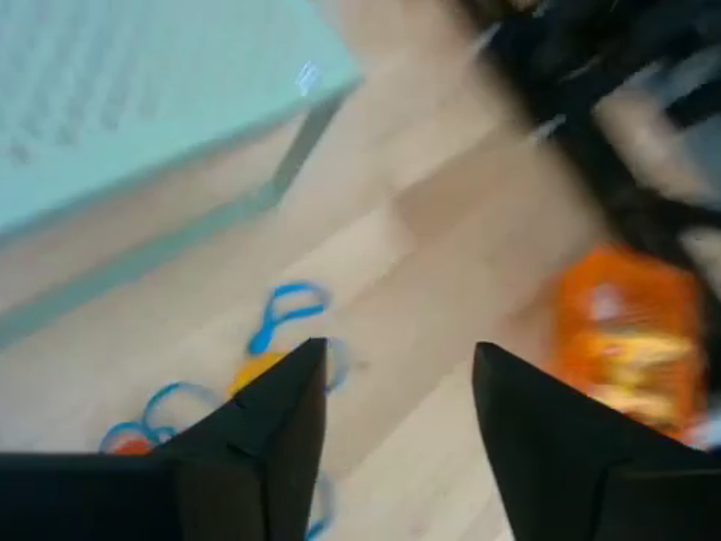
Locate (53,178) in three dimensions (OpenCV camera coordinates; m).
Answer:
(-0.103, -0.031, 0.160)

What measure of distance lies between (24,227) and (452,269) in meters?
0.327

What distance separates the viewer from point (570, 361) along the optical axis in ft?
1.393

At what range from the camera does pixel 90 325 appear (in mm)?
288

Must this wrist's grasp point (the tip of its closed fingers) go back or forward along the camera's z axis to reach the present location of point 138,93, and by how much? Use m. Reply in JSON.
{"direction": "forward", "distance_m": 0.070}

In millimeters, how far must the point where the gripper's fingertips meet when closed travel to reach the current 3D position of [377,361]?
265

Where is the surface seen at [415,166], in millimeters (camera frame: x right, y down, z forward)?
(47, -91, 426)

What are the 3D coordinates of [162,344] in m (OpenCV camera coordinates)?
(-0.125, 0.047, 0.304)

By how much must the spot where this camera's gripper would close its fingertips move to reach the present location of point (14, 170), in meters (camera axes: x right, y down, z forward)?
(-0.121, -0.053, 0.046)

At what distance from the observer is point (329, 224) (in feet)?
1.232

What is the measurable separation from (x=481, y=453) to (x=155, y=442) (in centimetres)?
25.0

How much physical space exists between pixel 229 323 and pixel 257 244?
2.38 inches

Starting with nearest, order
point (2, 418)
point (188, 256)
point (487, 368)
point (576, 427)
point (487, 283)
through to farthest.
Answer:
1. point (576, 427)
2. point (487, 368)
3. point (2, 418)
4. point (188, 256)
5. point (487, 283)

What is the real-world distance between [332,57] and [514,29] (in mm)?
333

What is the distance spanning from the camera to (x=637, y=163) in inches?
21.38

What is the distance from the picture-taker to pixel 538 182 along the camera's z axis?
1.622ft

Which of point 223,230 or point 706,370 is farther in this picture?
point 706,370

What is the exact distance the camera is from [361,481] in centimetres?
34.3

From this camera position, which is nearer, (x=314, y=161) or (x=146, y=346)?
(x=146, y=346)

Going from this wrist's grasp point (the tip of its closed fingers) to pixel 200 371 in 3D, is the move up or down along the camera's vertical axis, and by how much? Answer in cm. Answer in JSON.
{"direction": "down", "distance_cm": 4.5}

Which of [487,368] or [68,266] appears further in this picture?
[68,266]

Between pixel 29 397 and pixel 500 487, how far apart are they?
277mm

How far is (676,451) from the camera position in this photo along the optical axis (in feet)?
0.202

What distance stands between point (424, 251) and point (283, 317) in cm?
13.7

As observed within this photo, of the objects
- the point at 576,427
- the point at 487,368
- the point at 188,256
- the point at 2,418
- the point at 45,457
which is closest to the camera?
the point at 45,457

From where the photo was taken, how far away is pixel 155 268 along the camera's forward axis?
1.021 ft

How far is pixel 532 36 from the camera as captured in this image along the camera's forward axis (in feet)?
1.544
